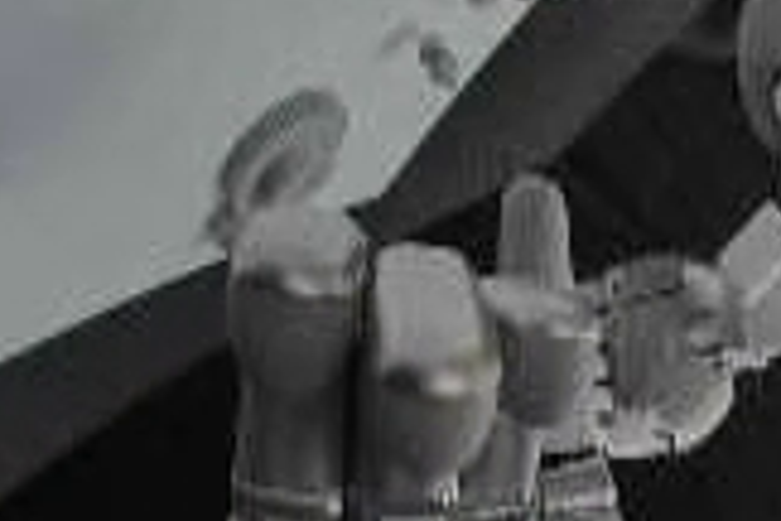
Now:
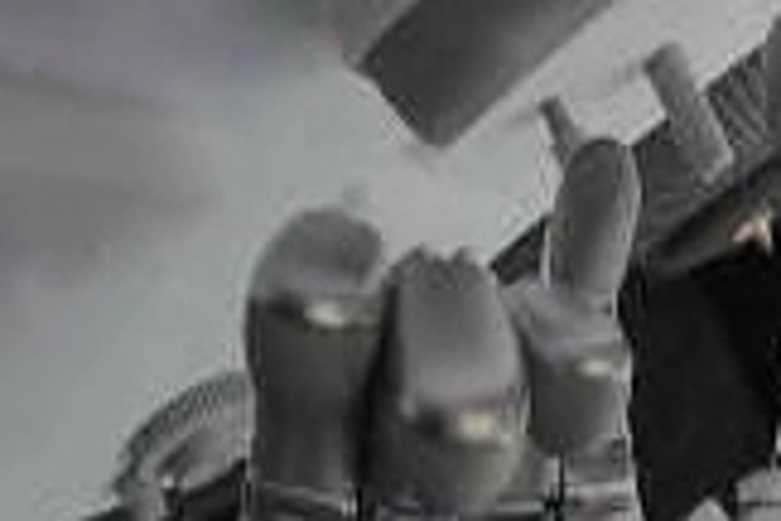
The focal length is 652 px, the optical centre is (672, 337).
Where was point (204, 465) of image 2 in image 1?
[294, 183]
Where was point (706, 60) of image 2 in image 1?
out of view
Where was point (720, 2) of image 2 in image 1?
out of view
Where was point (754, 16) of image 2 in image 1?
out of view
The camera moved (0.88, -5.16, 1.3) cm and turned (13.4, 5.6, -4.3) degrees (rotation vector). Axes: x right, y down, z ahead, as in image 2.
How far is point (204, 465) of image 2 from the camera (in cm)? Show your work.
Match in image 1: (294, 183)
Lens distortion: too large to triangulate
Estimated depth: about 22.8 cm
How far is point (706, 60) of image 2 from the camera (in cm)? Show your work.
Match in image 1: out of view, so can't triangulate
Estimated depth: about 29.2 cm
